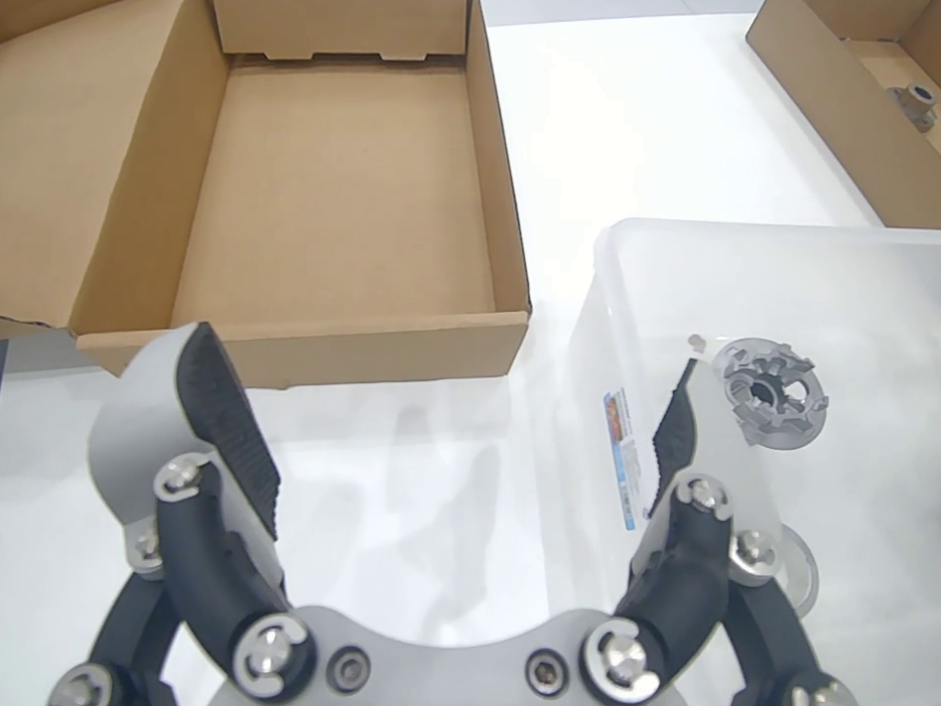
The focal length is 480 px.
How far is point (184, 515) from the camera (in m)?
0.077
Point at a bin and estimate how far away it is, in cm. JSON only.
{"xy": [889, 281], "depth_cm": 26.9}
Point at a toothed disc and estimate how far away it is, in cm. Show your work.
Position in the image: (770, 405)
Opposite edges: (751, 338), (798, 448)
Apparent span = sqrt((798 - 751)^2 + (448 - 338)^2) = 120 px
Physical span ≈ 5.7 cm
Distance from the camera = focal length * physical span / apparent span = 480 * 5.7 / 120 = 22.8 cm
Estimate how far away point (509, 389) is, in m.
0.282
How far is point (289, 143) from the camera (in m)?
0.366
